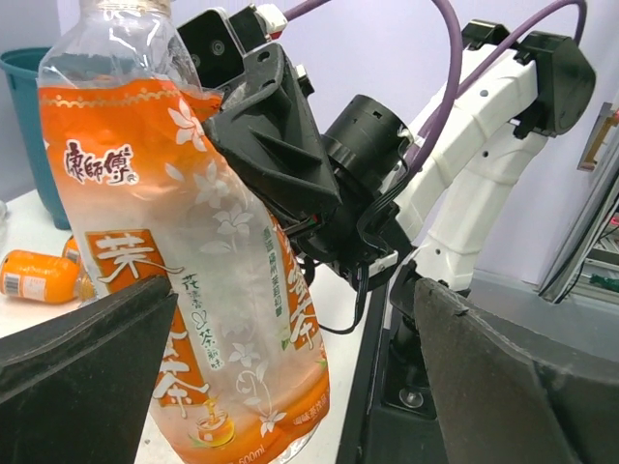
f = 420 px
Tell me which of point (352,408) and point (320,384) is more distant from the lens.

point (352,408)

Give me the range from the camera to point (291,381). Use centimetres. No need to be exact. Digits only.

18

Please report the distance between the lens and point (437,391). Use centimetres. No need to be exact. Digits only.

12

